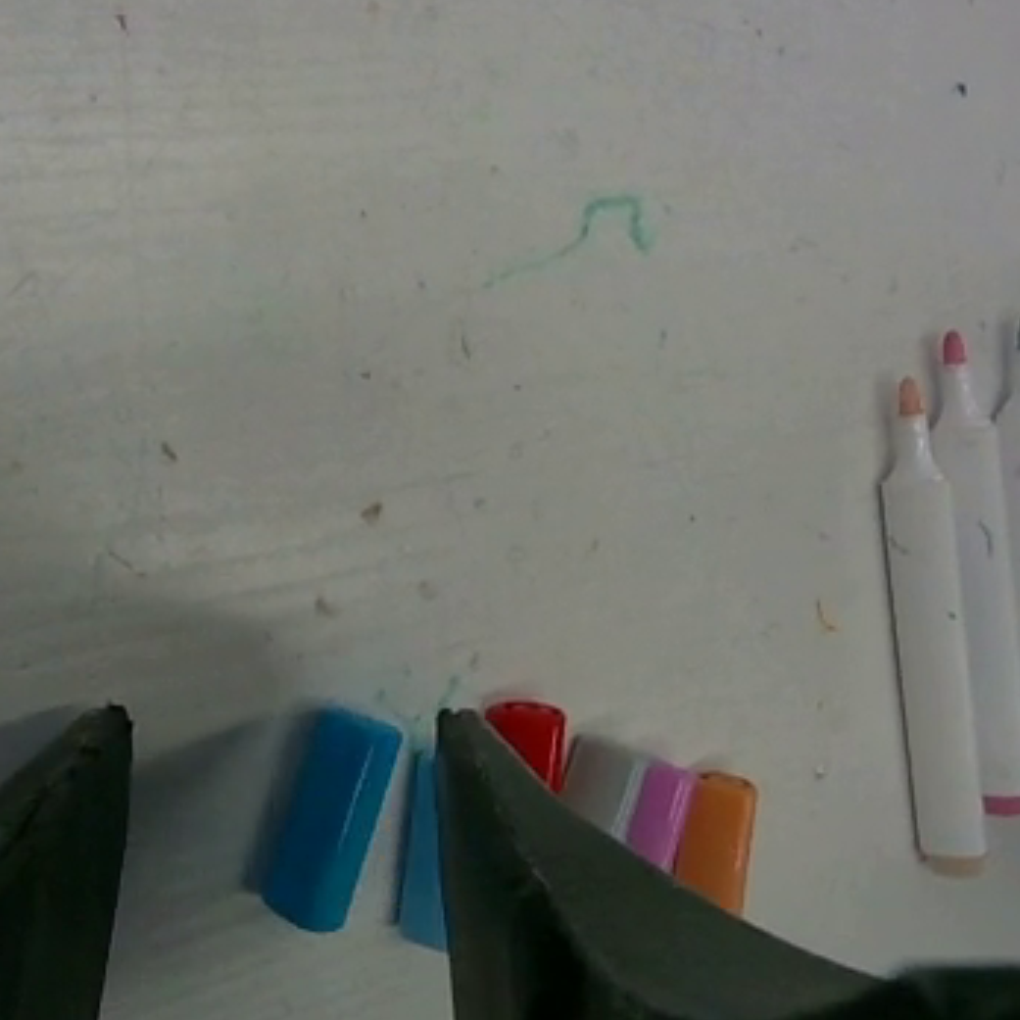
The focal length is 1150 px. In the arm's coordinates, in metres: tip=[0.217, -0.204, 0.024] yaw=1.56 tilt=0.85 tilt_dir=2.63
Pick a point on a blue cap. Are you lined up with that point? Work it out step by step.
Blue cap: at (333, 815)
Going straight down, the gripper lands at: (243, 699)
Offset right in the picture ~ 0.011 m
Offset up in the picture ~ -0.018 m
Picture right, in the arm's axes = (cos(yaw), sin(yaw)) = (cos(1.56), sin(1.56)) = (0.011, 1.000)
Picture up, in the arm's axes = (-sin(yaw), cos(yaw)) = (-1.000, 0.011)
Move = offset right * picture right + offset up * picture up = 0.011 * (0.011, 1.000) + (-0.018) * (-1.000, 0.011) = (0.018, 0.011) m
Goal = tip + move = (0.217, -0.204) + (0.018, 0.011) = (0.235, -0.193) m
Length of the move = sqrt(0.018**2 + 0.011**2) = 0.021 m
Lined up (within 0.02 m)? 0.021 >= 0.02, so no
